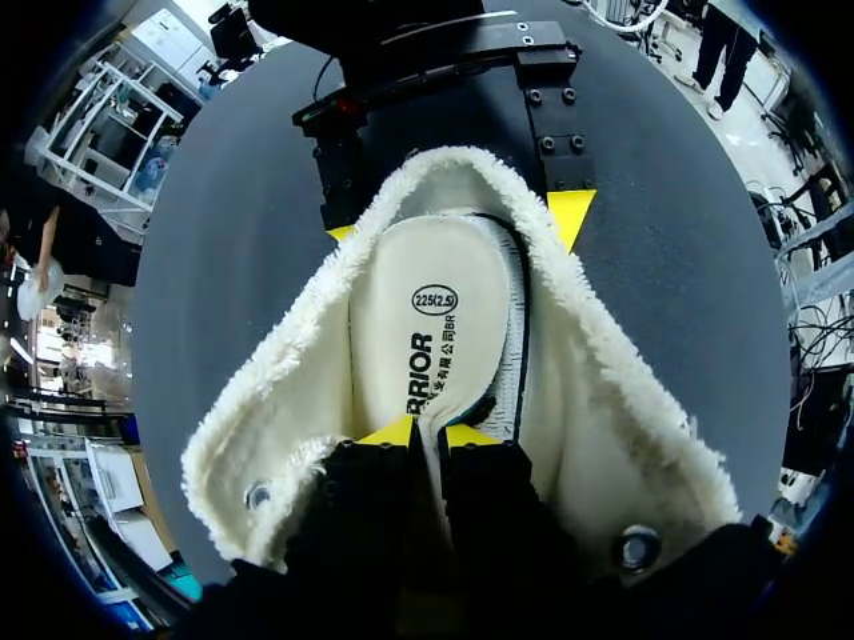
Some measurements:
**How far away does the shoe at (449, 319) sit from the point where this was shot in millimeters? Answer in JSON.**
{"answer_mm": 92}

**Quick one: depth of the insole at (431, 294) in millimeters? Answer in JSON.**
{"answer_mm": 92}

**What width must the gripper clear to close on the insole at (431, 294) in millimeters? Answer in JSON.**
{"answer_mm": 52}

